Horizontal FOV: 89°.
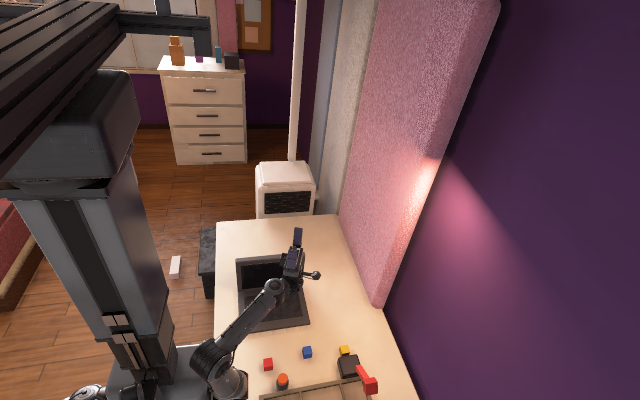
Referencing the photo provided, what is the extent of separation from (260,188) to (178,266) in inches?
46.71

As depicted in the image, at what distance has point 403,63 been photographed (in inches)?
64.59

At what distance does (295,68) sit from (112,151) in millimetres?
2166

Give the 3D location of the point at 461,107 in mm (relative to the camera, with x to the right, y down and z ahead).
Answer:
(584, -382, 1352)

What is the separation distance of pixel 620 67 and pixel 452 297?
42.81 inches

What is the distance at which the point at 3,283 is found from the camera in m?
2.625

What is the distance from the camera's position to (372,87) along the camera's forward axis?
202.0 centimetres

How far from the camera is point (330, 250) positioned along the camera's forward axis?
8.543 feet

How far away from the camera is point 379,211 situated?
2023mm

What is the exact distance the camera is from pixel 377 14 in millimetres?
1895

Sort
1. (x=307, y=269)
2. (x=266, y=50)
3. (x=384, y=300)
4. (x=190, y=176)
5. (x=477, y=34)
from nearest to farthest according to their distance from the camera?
(x=477, y=34) < (x=384, y=300) < (x=307, y=269) < (x=190, y=176) < (x=266, y=50)

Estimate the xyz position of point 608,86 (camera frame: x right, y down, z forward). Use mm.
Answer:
(757, -298, 860)

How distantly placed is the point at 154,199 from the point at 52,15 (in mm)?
3644

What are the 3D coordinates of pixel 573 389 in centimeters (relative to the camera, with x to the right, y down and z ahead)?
(77.4, 57.8, 100.0)

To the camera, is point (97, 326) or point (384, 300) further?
point (384, 300)

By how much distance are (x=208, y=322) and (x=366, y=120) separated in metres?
2.100

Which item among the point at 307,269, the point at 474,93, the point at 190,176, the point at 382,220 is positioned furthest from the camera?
the point at 190,176

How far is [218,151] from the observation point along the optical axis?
448.4cm

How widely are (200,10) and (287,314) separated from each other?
13.322ft

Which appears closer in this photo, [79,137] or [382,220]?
[79,137]

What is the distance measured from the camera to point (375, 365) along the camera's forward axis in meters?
1.927

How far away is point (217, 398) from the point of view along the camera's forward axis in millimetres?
1132

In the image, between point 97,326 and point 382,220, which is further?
point 382,220
